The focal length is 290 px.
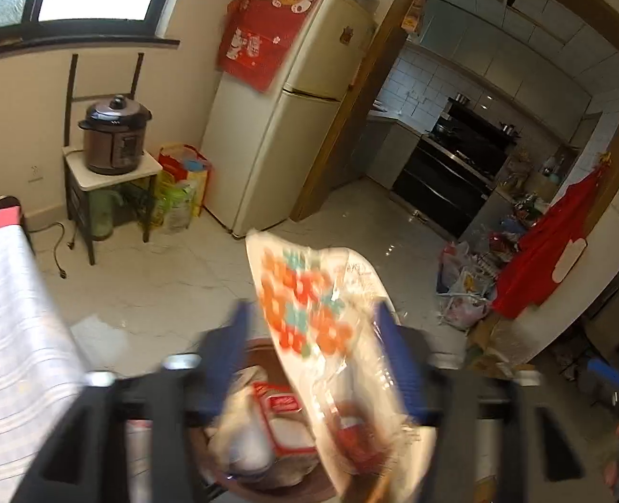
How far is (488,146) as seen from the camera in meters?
2.604

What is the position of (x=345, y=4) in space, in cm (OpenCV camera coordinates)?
(15.0, -104.2, 91.1)

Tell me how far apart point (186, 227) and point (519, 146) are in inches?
129.14

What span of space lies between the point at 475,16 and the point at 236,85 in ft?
9.121

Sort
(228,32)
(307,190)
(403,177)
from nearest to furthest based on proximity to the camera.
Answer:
(228,32) < (307,190) < (403,177)

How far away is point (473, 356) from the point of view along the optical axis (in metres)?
1.509

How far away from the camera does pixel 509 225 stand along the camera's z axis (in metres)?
2.023

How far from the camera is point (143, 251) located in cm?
128.2

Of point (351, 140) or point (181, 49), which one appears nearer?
point (181, 49)

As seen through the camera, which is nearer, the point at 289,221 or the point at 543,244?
the point at 543,244

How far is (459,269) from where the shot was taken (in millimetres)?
1975

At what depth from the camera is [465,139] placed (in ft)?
8.857

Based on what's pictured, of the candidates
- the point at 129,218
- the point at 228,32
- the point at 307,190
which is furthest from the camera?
the point at 307,190

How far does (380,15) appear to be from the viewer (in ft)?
3.833

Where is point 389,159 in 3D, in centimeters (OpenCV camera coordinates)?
(84.4, -96.0, 291.0)

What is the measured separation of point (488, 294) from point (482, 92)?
7.412 feet

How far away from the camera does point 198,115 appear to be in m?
1.501

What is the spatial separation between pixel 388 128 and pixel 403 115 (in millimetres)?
525

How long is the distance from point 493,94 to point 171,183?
3.221 meters

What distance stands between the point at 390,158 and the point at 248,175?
198.0cm

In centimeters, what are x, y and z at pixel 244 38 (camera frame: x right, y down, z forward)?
(-32.3, -101.9, 112.0)

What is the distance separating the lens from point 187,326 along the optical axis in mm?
1116

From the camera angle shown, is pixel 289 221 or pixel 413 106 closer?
pixel 289 221
